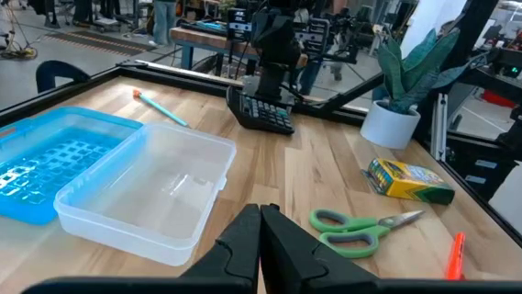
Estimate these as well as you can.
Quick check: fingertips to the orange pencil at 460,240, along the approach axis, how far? 21.6 centimetres
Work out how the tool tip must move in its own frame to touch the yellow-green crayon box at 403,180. Right by 23.5 centimetres, down by 11.1 centimetres, forward by 30.9 centimetres
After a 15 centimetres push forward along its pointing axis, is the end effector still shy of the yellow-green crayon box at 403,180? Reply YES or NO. YES
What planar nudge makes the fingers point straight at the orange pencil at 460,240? Right by 26.6 centimetres, down by 15.3 centimetres
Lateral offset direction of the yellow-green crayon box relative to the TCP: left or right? Right
